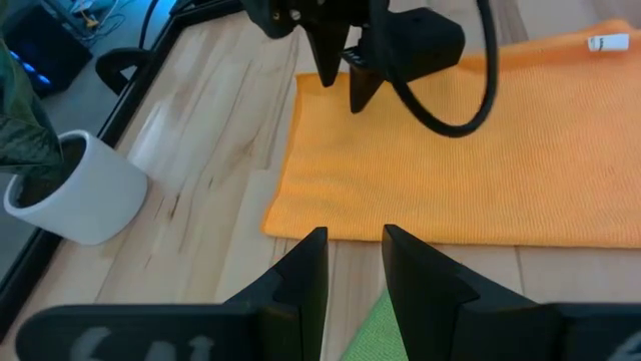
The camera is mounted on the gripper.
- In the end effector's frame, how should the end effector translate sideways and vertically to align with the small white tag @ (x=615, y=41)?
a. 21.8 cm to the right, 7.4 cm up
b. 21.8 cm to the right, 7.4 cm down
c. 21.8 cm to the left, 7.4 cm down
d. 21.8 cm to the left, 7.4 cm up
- a
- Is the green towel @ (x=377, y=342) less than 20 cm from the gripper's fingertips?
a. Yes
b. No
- a
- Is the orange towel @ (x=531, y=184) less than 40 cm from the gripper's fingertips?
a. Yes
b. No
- a
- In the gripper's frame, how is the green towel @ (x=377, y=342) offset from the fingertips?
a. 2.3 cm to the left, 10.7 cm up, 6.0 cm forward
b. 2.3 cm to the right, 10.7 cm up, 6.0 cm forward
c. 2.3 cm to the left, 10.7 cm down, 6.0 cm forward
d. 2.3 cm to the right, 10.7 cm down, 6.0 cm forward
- d
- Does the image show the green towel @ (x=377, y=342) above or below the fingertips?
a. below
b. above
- a
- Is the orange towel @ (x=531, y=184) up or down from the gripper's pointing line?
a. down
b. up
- a
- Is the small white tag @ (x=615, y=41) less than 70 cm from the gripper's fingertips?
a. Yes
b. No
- a
